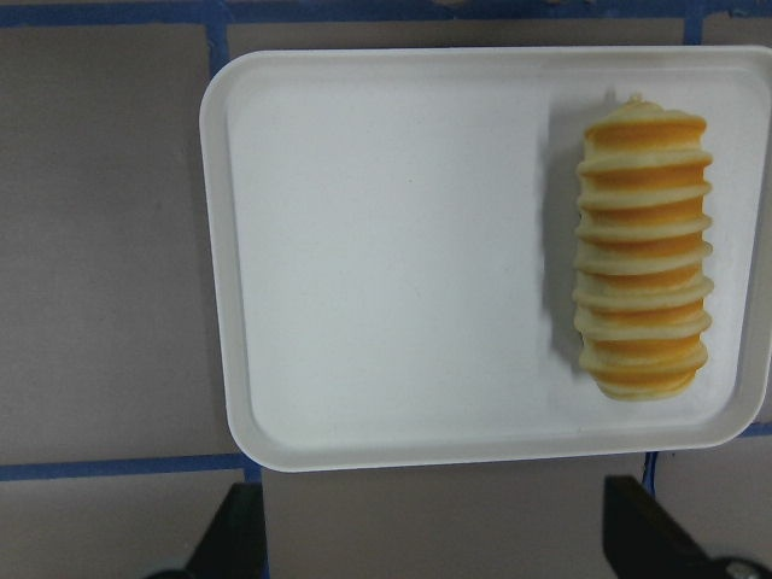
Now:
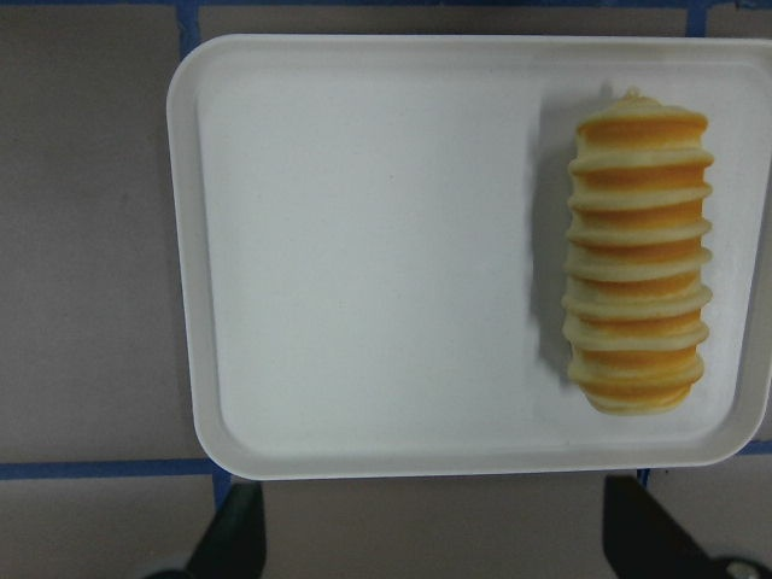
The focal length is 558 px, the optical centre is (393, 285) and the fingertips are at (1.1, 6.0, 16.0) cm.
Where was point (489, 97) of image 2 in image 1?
[500, 104]
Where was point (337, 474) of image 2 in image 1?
[361, 464]
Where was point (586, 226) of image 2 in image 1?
[595, 223]
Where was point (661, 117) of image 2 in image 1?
[663, 121]
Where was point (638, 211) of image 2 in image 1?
[644, 209]
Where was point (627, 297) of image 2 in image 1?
[635, 290]
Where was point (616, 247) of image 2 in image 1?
[624, 243]
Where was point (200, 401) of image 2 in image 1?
[233, 398]
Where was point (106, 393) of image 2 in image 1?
[142, 393]
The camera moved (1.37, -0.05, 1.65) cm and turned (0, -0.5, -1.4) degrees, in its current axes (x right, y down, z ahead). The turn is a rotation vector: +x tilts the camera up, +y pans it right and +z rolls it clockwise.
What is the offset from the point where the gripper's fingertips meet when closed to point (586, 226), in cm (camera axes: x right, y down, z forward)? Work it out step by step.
In image 1: (595, 223)
Lens distortion: small
Corrected for the turn = (595, 223) rotated by (0, 0.5, 1.4) degrees = (602, 228)
Parallax in x = 602 − 586 = 16 px
Pixels from centre = 602 − 393 = 209 px
Depth = (focal length × move right − pixels from centre × move ahead) ÷ parallax = (558 × 1.37 − 209 × 1.65) ÷ 16 = (764.46 − 344.85) ÷ 16 = 419.61 ÷ 16 = 26.2 cm
Right of the camera = (x − centre x) × depth ÷ focal length = (586 − 393) × 26.2 ÷ 558 = 9.1 cm
Down from the camera = (y − centre y) × depth ÷ focal length = (226 − 285) × 26.2 ÷ 558 = -2.8 cm
Offset = (right, down, depth) − fingertips = (9.1, -2.8, 26.2) − (1.1, 6.0, 16.0) = (8.0, -8.8, 10.2) cm
Would the fingertips close on that exact spot? no
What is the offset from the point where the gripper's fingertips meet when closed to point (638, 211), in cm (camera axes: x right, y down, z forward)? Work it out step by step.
In image 1: (644, 209)
Lens distortion: small
Corrected for the turn = (644, 209) rotated by (0, 0.5, 1.4) degrees = (652, 215)
Parallax in x = 652 − 638 = 14 px
Pixels from centre = 652 − 393 = 259 px
Depth = (focal length × move right − pixels from centre × move ahead) ÷ parallax = (558 × 1.37 − 259 × 1.65) ÷ 14 = (764.46 − 427.35) ÷ 14 = 337.11 ÷ 14 = 24.1 cm
Right of the camera = (x − centre x) × depth ÷ focal length = (638 − 393) × 24.1 ÷ 558 = 10.6 cm
Down from the camera = (y − centre y) × depth ÷ focal length = (211 − 285) × 24.1 ÷ 558 = -3.2 cm
Offset = (right, down, depth) − fingertips = (10.6, -3.2, 24.1) − (1.1, 6.0, 16.0) = (9.5, -9.2, 8.1) cm
Would the fingertips close on that exact spot? no
